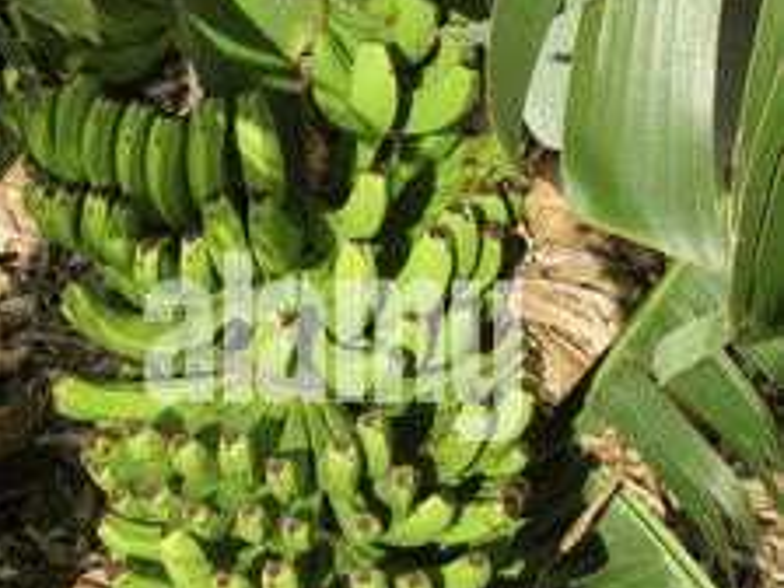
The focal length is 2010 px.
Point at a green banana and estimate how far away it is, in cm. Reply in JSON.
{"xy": [113, 400], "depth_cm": 189.6}
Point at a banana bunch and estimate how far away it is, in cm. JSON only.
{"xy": [316, 439], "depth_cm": 184.8}
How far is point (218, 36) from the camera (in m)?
1.686
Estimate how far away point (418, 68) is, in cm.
174.0
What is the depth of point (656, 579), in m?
2.049
